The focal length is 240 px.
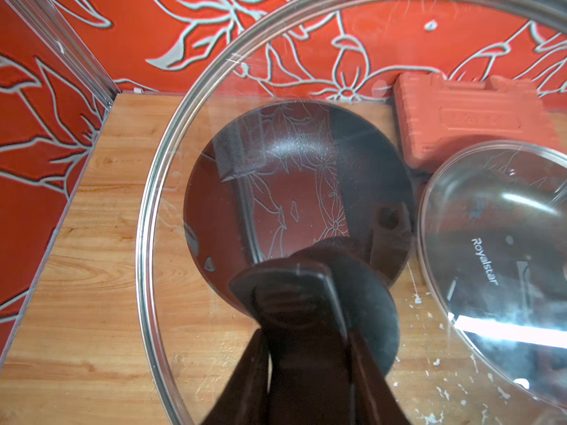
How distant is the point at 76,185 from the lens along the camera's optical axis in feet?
1.537

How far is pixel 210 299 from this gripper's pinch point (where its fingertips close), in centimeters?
29.8

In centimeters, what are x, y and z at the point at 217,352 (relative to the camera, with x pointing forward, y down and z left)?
(33.7, 17.6, 8.7)

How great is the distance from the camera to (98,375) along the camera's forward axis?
1.113ft

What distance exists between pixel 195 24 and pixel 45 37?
238 mm

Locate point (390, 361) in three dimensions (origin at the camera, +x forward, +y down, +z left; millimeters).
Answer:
(83, 50, -39)

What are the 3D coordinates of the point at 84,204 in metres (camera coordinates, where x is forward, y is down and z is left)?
(0.433, -0.013, 0.329)

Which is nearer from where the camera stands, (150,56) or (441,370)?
(441,370)

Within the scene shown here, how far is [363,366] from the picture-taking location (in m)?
0.073

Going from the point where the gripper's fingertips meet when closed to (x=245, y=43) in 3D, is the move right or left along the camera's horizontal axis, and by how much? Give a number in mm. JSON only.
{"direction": "left", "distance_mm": 32}

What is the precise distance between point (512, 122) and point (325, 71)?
1.141 ft

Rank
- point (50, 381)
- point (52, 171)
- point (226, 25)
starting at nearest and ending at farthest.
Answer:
point (50, 381) → point (226, 25) → point (52, 171)

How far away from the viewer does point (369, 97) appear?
49.4 cm

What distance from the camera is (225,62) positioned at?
14.0 cm

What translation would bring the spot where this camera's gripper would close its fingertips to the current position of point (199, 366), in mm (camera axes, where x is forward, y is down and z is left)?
(237, 143, 119)

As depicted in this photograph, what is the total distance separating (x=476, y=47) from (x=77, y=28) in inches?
27.47

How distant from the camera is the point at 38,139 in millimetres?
428

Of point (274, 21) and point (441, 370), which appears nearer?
point (274, 21)

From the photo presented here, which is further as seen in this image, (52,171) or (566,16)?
(52,171)

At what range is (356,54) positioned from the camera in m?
0.419

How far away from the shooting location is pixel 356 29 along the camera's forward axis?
1.253 ft

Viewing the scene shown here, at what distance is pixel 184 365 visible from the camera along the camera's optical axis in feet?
1.099

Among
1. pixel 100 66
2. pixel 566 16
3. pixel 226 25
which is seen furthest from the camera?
pixel 100 66

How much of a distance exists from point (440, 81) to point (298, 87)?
10.85 inches

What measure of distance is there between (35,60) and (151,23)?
184 mm

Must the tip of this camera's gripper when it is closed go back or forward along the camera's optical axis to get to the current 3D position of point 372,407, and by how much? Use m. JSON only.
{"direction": "back", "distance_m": 0.035}

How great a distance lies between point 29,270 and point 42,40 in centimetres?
34.3
